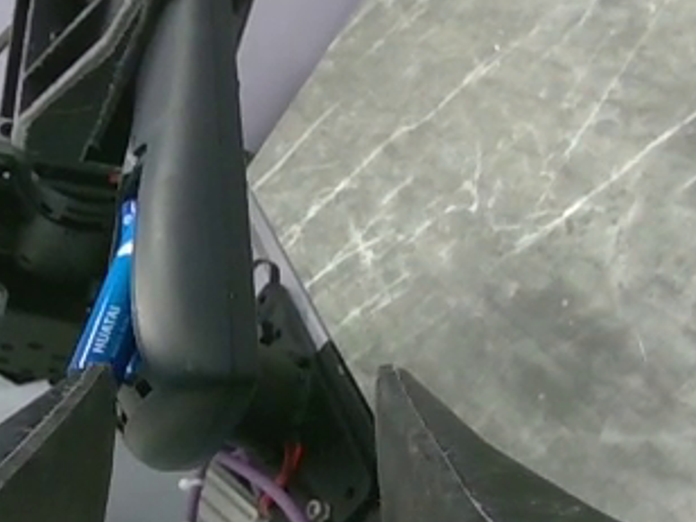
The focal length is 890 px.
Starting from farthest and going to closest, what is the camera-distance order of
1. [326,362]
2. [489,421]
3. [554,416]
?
[326,362] → [489,421] → [554,416]

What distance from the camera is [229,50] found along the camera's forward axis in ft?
0.643

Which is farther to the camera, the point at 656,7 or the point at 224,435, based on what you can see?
the point at 656,7

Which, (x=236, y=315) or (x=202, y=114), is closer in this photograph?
(x=236, y=315)

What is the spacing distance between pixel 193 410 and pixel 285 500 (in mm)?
319

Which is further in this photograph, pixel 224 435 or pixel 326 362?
pixel 326 362

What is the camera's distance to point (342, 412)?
49.5cm

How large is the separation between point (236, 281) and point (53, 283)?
0.777ft

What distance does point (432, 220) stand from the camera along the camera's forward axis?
0.512 meters

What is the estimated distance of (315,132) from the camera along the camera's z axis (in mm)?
659

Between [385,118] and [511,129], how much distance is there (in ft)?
0.400

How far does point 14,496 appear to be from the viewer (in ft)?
0.297

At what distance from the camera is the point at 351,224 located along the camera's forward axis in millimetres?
575

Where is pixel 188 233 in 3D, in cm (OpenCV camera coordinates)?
(-3.0, -0.5, 16.6)

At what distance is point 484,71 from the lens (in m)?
0.530

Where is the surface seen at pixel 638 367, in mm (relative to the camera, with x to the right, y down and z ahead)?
(118, 43, 372)

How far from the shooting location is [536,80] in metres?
0.490

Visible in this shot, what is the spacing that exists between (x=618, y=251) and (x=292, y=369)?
20.0 centimetres

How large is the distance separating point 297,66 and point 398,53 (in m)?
0.147

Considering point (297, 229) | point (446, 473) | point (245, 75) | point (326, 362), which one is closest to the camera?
point (446, 473)

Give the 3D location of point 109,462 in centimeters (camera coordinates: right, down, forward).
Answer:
(-3.8, 3.2, 13.9)

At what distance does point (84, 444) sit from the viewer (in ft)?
0.402
